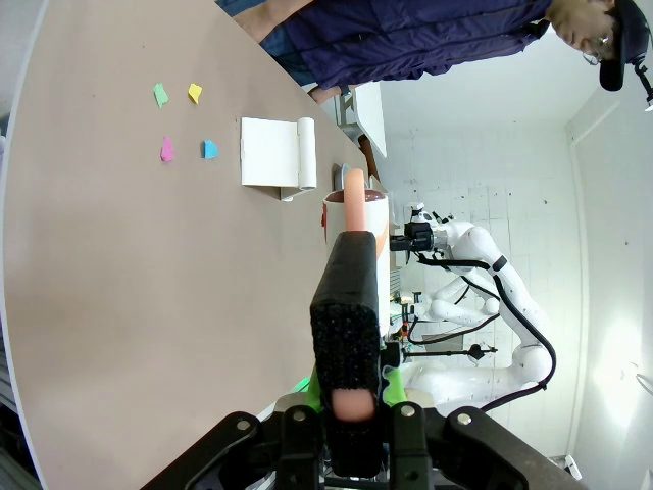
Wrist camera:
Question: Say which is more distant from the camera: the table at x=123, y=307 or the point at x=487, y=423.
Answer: I think the table at x=123, y=307.

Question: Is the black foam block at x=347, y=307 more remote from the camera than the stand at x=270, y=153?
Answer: no

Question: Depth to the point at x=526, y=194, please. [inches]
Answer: Somewhere near 142.4 in.

